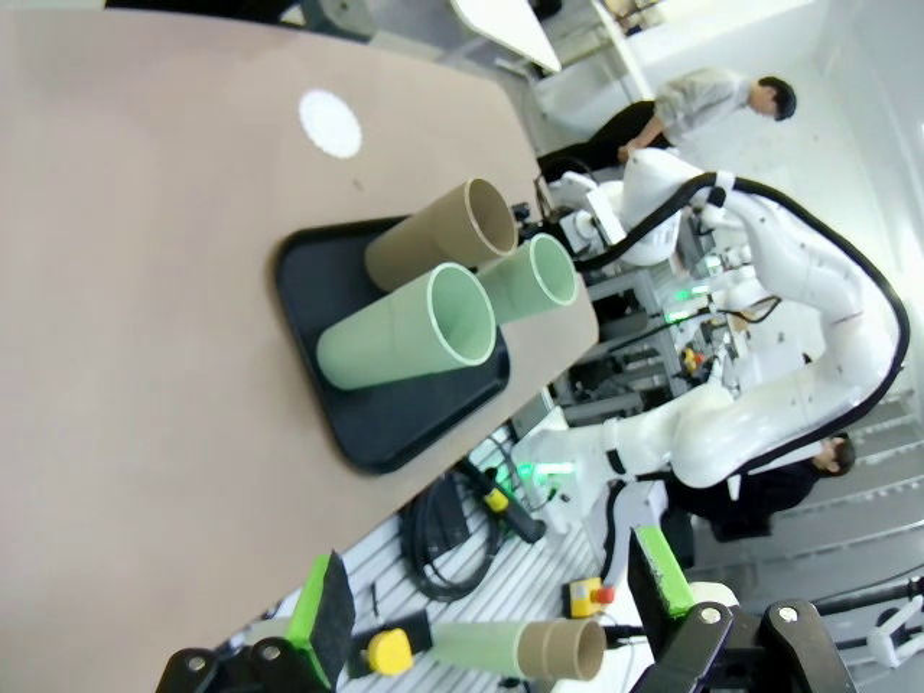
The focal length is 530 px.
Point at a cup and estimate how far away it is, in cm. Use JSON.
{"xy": [467, 227], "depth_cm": 49.5}
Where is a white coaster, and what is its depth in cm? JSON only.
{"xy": [328, 121], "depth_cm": 58.9}
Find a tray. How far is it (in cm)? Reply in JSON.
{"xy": [383, 425], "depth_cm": 54.9}
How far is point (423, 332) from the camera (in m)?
0.400
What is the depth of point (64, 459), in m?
0.290
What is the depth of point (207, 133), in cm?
44.6
